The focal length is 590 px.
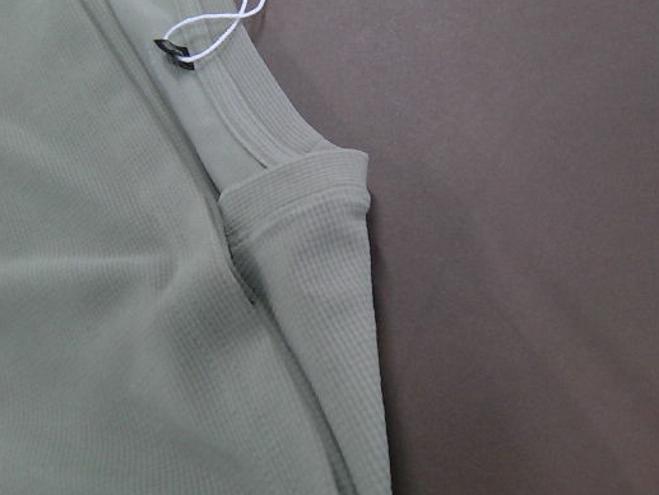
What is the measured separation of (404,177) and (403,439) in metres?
0.096

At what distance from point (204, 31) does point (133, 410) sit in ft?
0.534

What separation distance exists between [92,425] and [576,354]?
0.173 meters

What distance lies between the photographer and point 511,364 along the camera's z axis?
199 millimetres

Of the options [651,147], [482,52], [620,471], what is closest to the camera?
[620,471]

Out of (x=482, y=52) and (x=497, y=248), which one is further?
(x=482, y=52)

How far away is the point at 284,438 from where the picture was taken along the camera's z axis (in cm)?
18.6

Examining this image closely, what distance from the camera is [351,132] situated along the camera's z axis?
0.235m

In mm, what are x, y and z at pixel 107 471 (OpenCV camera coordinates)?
(-78, 78, 205)

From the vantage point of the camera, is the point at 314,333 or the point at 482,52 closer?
the point at 314,333

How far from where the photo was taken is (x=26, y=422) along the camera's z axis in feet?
0.733

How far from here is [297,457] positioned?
7.17 inches

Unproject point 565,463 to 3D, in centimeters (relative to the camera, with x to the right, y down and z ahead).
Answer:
(7.6, 7.0, 18.8)

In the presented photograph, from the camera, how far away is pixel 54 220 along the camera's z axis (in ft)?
0.818

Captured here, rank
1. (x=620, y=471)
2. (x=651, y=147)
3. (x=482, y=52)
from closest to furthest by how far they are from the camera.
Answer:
(x=620, y=471)
(x=651, y=147)
(x=482, y=52)

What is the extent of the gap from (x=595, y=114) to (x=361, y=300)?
11.2cm

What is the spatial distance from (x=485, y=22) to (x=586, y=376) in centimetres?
14.1

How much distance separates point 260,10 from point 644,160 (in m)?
0.167

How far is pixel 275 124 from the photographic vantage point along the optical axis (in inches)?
9.50

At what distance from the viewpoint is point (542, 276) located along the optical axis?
0.205 m

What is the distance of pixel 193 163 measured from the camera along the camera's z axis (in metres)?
0.244

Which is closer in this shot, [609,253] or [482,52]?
[609,253]

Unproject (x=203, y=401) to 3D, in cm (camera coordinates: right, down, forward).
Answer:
(-4.3, 5.2, 19.8)
